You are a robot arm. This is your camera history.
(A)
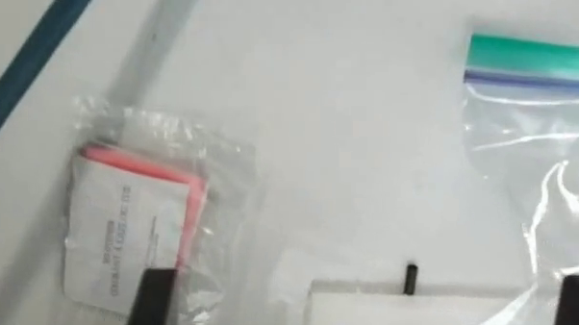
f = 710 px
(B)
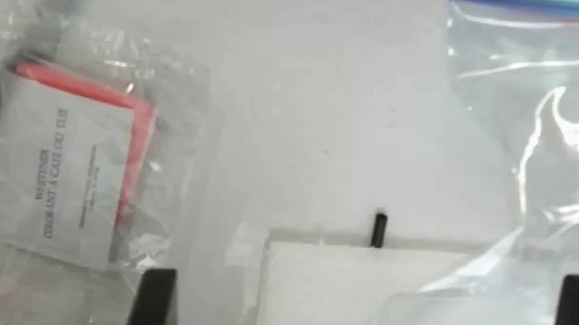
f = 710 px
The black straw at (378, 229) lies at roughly 0.248 m from the camera.
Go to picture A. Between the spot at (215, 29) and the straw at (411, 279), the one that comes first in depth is the spot at (215, 29).
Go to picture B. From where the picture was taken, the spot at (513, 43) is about 0.221 m away.
